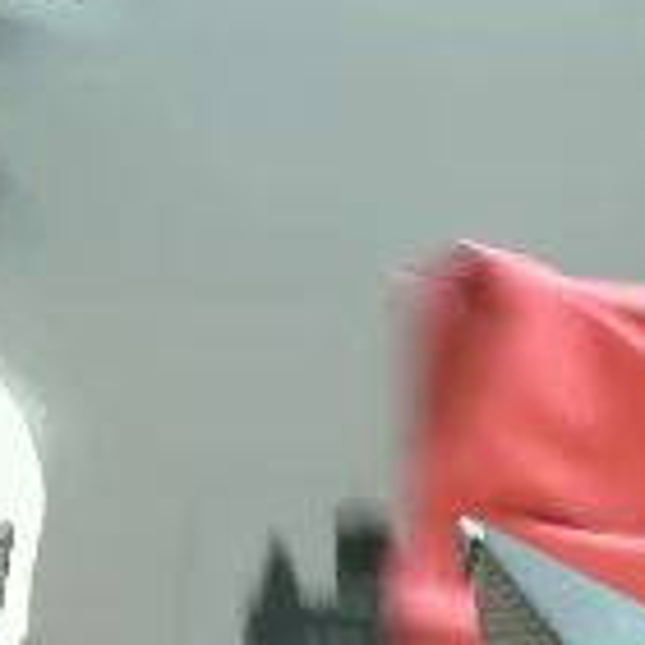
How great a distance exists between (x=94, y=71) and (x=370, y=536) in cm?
21.3

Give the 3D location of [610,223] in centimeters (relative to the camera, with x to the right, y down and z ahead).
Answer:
(10.6, -3.6, 42.1)

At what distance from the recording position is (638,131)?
42.4cm

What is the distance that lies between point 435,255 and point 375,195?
3.3 cm

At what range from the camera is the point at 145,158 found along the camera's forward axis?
1.431 ft

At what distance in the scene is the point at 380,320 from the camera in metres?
0.42

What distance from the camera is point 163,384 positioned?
0.42 metres

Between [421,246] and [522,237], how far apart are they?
0.123 ft

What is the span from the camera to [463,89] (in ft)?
1.42

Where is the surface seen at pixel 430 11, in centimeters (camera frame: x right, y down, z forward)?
(4.1, -12.0, 43.6)

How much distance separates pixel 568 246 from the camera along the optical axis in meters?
0.42

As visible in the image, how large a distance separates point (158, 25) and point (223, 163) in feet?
0.20

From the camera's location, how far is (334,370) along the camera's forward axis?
1.379ft

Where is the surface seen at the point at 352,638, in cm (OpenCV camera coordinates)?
(1.1, 11.5, 40.1)

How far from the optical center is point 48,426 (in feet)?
1.40

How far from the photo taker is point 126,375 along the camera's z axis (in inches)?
16.78

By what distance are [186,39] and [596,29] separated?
0.16 metres

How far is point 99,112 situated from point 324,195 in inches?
3.81
